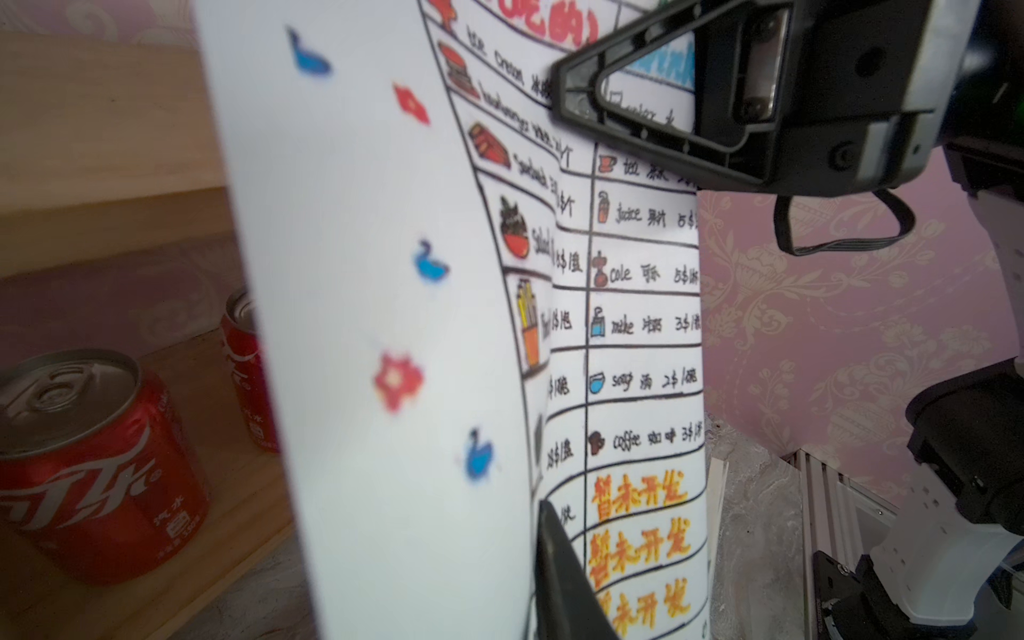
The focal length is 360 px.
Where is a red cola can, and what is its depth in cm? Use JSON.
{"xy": [104, 494], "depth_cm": 15.7}
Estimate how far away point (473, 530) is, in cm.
6.3
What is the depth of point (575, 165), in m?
0.123
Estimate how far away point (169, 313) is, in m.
0.352
